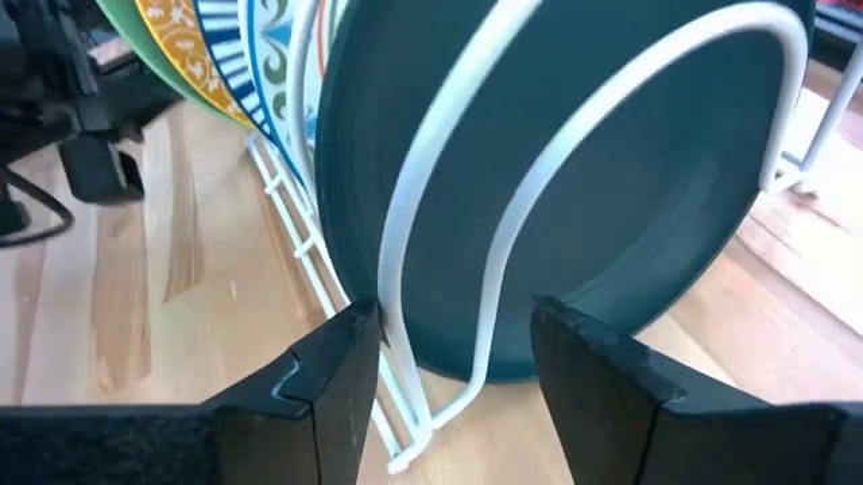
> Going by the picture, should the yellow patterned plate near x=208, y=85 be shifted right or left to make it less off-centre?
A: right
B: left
A
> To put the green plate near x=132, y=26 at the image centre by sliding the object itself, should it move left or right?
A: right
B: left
A
